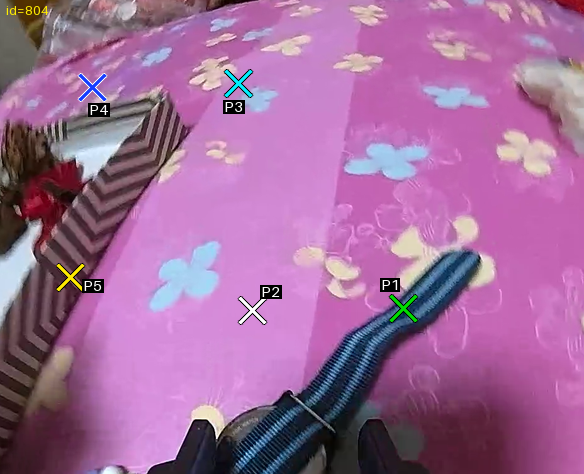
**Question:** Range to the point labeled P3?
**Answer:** I'd estimate 31.7 cm.

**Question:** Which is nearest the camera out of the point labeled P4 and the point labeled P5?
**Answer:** the point labeled P5

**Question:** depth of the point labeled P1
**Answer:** Somewhere near 13.9 cm.

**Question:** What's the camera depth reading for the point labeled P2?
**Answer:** That's 15.9 cm.

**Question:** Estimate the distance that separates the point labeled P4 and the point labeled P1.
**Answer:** Around 52.2 cm.

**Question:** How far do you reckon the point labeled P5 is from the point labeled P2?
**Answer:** Roughly 10.5 cm in a straight line.

